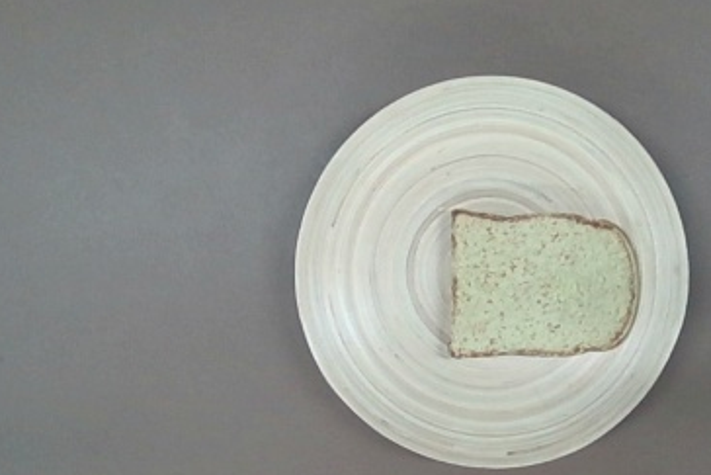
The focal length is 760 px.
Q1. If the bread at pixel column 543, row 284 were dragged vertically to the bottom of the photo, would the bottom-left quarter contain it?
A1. no

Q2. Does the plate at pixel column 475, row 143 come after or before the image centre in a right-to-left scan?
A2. before

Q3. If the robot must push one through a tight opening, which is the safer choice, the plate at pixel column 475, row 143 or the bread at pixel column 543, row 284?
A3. the bread

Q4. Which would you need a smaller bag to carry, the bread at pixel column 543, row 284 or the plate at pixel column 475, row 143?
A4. the bread

